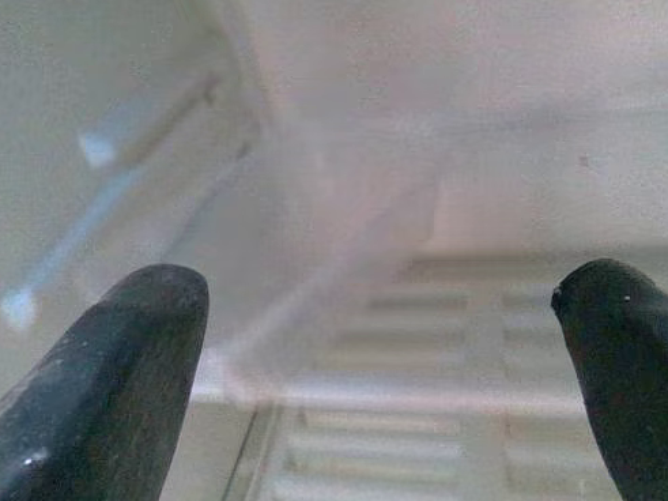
Q1. Say whether the spot at pixel (113,342) is located less than 160 mm from the camera that shot this. True or false?
A1. True.

Q2. Please tell me the depth of the spot at pixel (339,34) as seen from the camera. I need it in mm.
A2. 381 mm.

Q3. In terms of distance from the camera, by what margin does the spot at pixel (157,57) exceed the spot at pixel (203,304)? I need it in mm.
A3. 240 mm.

Q4. Report the depth value at the spot at pixel (192,64). I need it in mm.
A4. 369 mm.

Q5. depth from camera for the spot at pixel (280,473)
I need it in mm.
A5. 378 mm.

Q6. Looking at this photo, what's the depth of the spot at pixel (540,8)? I need it in mm.
A6. 335 mm.

Q7. How far is the spot at pixel (280,473) to the spot at pixel (192,64)? I need it in mm.
A7. 283 mm.

